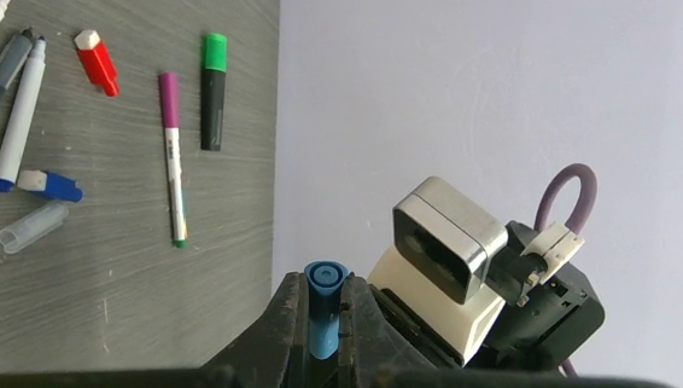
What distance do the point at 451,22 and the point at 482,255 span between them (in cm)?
57.3

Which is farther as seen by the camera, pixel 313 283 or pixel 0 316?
pixel 0 316

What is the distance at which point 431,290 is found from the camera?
0.231 m

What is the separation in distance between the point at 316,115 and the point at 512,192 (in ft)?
0.933

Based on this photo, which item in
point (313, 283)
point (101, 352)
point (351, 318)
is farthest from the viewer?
point (101, 352)

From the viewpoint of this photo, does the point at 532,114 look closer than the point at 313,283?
No

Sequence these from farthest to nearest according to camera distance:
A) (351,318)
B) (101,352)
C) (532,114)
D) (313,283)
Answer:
1. (532,114)
2. (101,352)
3. (313,283)
4. (351,318)

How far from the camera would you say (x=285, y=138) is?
74.0 cm

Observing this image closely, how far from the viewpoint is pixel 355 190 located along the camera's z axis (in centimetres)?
73.0

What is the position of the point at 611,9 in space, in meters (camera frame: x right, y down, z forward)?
(0.340, -0.232, 0.674)

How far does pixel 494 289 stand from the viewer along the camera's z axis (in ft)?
0.706

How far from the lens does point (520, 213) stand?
0.696 m

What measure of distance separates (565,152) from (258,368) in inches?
26.95

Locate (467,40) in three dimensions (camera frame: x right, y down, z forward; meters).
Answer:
(0.166, -0.201, 0.702)

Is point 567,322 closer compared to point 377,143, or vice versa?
point 567,322

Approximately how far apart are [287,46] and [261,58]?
10.9cm

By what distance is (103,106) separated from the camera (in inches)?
13.22

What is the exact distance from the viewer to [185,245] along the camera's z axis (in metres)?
0.455

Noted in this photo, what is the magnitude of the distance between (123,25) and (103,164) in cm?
9.7

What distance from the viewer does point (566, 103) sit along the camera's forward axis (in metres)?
0.685

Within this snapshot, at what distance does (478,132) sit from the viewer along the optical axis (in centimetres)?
70.4

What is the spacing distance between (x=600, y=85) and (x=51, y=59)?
631mm

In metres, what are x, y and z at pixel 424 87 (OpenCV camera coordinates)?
(0.111, -0.142, 0.712)
